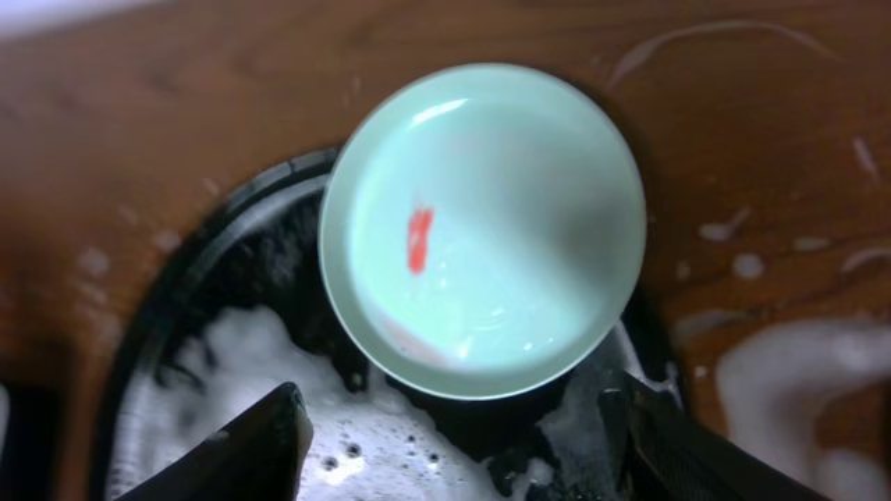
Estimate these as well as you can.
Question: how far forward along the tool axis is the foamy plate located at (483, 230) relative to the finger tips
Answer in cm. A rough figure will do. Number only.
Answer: 19

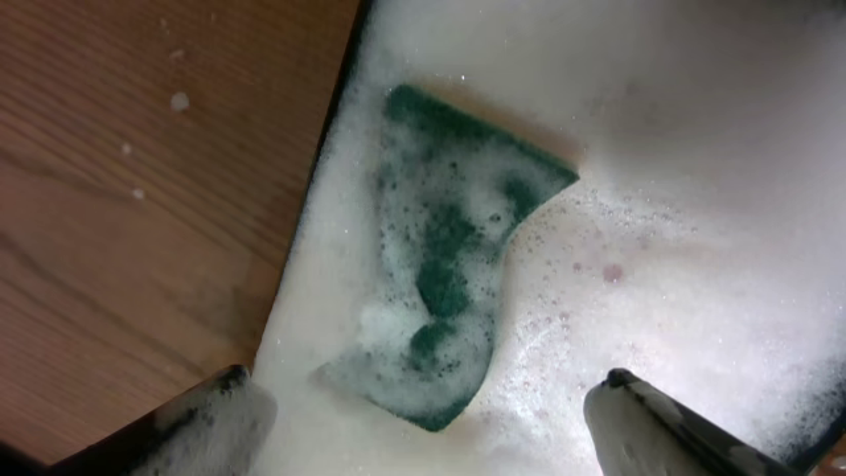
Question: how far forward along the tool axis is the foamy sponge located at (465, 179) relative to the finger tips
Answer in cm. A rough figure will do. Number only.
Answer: 8

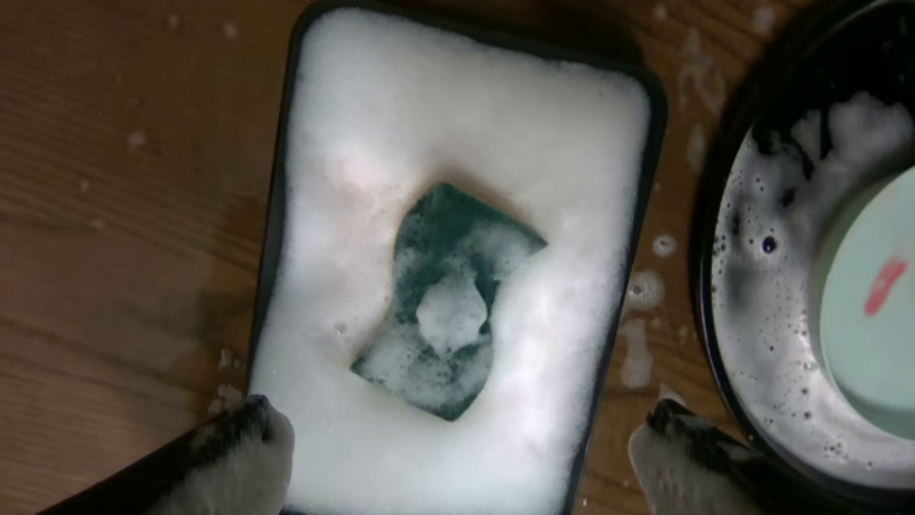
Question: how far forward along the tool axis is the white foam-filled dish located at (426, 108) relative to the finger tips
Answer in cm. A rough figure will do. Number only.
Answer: 17

